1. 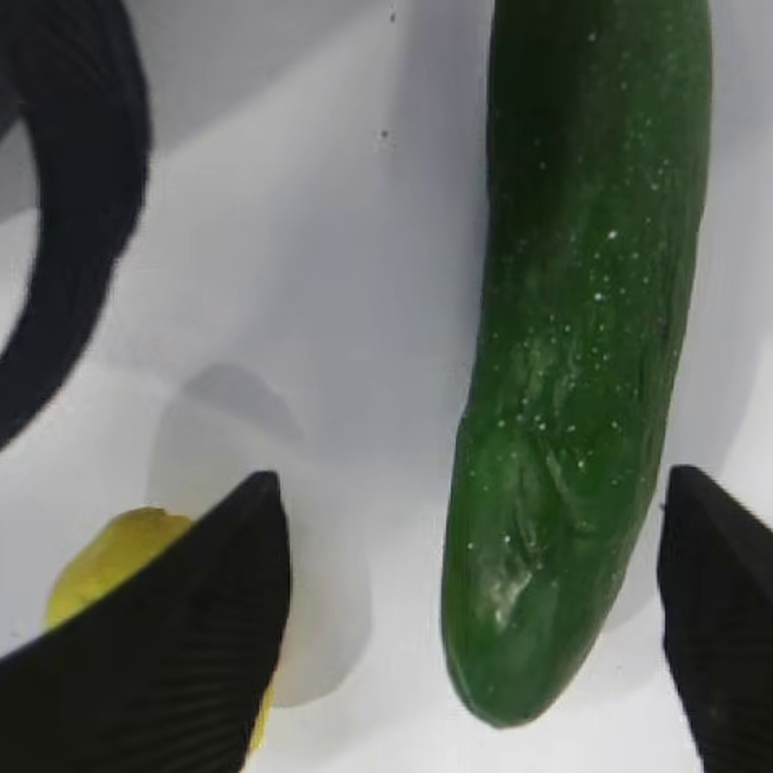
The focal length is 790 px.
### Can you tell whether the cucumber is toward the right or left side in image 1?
right

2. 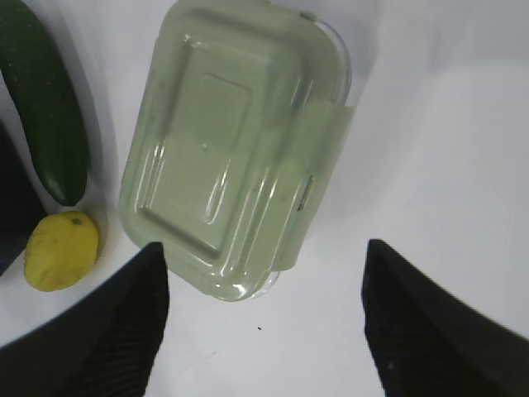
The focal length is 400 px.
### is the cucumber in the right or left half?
left

